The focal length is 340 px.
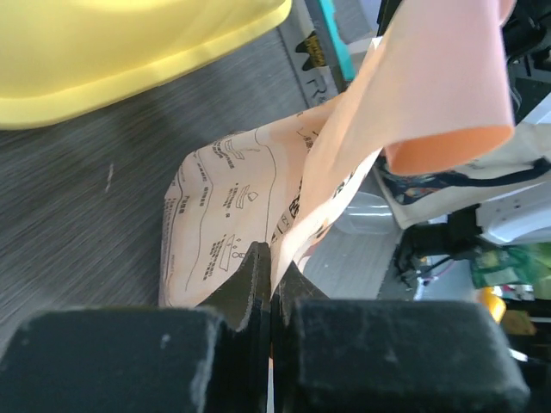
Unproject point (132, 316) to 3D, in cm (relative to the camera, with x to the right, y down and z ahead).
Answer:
(-1.4, 1.1, 3.3)

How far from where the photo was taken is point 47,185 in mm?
232

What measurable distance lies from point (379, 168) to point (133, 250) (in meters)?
0.449

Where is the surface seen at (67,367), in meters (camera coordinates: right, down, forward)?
(-0.019, 0.014, 0.030)

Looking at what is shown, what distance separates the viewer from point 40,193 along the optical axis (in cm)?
22.8

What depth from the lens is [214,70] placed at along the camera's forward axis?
367 millimetres

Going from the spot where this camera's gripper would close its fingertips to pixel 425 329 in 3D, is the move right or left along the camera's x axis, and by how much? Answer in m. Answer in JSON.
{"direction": "right", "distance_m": 0.018}

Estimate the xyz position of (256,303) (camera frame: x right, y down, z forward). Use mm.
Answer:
(-5, 23, 80)

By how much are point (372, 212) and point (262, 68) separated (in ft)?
0.815

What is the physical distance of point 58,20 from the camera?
0.419ft

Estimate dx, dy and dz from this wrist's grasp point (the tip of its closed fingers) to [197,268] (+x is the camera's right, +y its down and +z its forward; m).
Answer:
(-0.050, 0.022, 0.078)

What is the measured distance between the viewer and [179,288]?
234 millimetres

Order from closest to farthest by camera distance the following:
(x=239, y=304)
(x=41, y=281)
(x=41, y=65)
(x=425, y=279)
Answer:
(x=239, y=304), (x=41, y=65), (x=41, y=281), (x=425, y=279)

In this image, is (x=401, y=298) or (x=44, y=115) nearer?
(x=44, y=115)

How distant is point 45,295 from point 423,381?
0.255m

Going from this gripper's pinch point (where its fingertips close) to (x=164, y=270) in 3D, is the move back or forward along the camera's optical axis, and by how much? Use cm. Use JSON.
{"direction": "forward", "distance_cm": 11.2}

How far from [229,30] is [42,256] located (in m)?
0.214

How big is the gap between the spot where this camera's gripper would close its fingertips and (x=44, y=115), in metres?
0.128

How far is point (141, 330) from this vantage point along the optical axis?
32 mm

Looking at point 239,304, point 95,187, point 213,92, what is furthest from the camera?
point 213,92

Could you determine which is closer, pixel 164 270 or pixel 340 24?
pixel 164 270

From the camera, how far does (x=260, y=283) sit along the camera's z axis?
0.095 metres

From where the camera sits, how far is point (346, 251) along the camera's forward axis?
0.499m

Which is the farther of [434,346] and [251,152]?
[251,152]

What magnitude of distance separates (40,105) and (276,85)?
323mm

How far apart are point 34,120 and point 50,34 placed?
4.7cm

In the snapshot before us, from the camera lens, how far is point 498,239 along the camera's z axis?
0.541 metres
